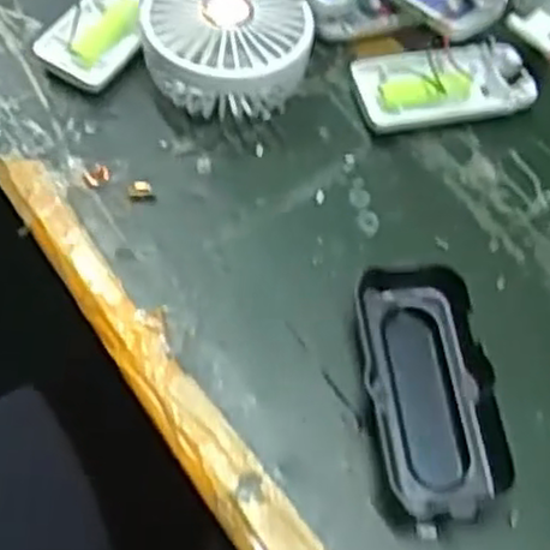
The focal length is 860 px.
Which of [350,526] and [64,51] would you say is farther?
[64,51]

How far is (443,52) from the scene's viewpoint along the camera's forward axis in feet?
1.52

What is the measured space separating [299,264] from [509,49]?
0.564 ft

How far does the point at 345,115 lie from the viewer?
0.46 m

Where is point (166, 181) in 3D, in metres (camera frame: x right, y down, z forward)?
(-0.055, -0.047, 0.434)

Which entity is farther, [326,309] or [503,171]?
[503,171]

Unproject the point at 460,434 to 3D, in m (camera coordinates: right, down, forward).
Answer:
(0.078, 0.067, 0.371)

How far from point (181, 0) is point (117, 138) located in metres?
0.08

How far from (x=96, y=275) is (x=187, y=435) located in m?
0.09

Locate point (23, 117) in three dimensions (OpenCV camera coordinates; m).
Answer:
(-0.134, -0.084, 0.452)

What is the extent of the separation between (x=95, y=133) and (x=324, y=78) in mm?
129

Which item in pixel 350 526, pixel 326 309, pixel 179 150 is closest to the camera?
pixel 350 526

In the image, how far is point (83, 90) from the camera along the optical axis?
1.506 feet

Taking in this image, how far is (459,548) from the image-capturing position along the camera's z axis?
0.35 meters

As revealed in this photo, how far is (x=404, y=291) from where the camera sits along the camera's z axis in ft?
1.29

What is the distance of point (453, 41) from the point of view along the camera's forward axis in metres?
0.46

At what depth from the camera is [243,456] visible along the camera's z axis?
36.9 cm

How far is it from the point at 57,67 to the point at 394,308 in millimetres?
223

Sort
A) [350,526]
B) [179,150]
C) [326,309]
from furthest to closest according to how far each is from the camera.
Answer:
[179,150]
[326,309]
[350,526]

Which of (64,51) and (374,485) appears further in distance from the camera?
(64,51)

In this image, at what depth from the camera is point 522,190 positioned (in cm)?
44.1

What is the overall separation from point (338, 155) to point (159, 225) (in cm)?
9.9

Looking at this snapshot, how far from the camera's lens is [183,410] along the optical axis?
379 millimetres
